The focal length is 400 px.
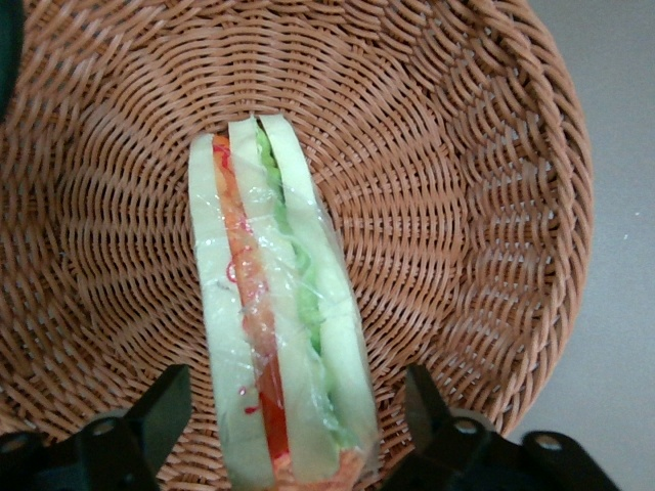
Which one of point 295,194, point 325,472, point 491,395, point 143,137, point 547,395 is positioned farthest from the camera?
point 547,395

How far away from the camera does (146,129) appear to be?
200mm

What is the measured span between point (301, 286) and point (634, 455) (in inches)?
9.96

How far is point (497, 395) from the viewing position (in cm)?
17.6

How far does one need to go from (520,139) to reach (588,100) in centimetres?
8.1

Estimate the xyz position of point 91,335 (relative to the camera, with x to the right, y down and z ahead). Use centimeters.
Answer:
(-13.1, 4.6, 21.6)

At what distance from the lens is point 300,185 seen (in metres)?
0.159

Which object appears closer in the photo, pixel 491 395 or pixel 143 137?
pixel 491 395

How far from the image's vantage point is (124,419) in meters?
0.112

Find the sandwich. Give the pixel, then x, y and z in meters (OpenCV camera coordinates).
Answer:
(274,338), at (-0.017, 0.026, 0.119)

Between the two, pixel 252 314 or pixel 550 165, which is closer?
pixel 252 314

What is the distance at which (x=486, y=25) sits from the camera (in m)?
0.157

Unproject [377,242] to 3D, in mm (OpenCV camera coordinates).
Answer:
(24, -4, 207)

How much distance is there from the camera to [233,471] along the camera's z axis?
0.104 metres

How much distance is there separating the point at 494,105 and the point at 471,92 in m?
0.013

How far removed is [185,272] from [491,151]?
0.166m

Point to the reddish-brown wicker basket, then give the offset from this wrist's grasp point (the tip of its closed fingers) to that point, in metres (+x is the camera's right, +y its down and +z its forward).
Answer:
[461,195], offset (0.080, -0.081, 0.042)

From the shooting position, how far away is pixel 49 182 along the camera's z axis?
0.667ft

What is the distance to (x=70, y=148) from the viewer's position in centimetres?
20.3
